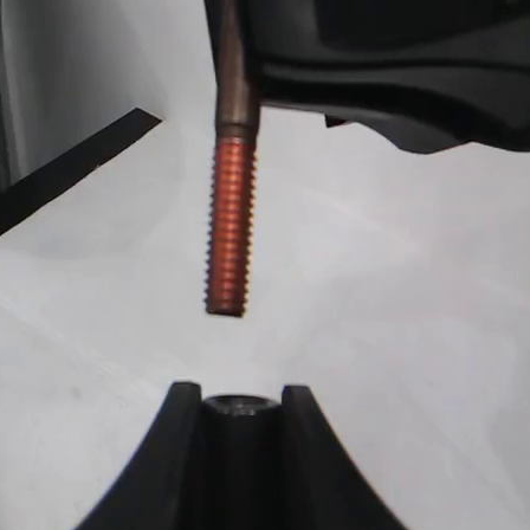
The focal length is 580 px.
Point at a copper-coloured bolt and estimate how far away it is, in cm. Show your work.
Location: (231, 221)
Opposite edges: (227, 314), (241, 33)
Span in the image = √((241 − 227)² + (314 − 33)²) = 281 px
Actual span ≈ 4.3 cm
Distance = focal length × actual span / span in the image = 580 × 4.3 / 281 = 8.9 cm
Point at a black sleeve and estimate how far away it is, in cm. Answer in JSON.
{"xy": [241, 488], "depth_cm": 10.4}
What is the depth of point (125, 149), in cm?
68.8
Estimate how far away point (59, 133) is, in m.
0.808
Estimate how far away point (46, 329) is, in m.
0.455
